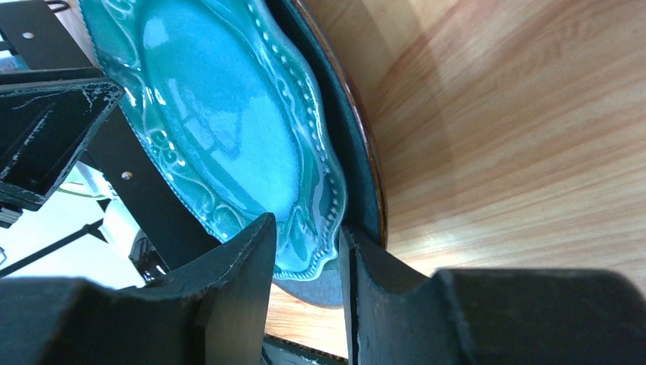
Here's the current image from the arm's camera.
**Question:** Along the gripper's pointing direction, how far is the fingertip plane from the teal plate @ (x=222, y=108)? Use inches. No need to be exact. Number only.
**Answer:** 2

**Question:** I need to line up with the teal plate @ (x=222, y=108). How far sideways? Use inches. No need to be exact. Number only. Positive means right.
**Answer:** -2

**Question:** Tell me which way, left or right, the TCP should go for the dark plate @ (x=359, y=212).
**Answer:** right

**Question:** How much distance separates the camera from the dark plate @ (x=359, y=212)? Use inches. No need to be exact. Number only.
**Answer:** 5

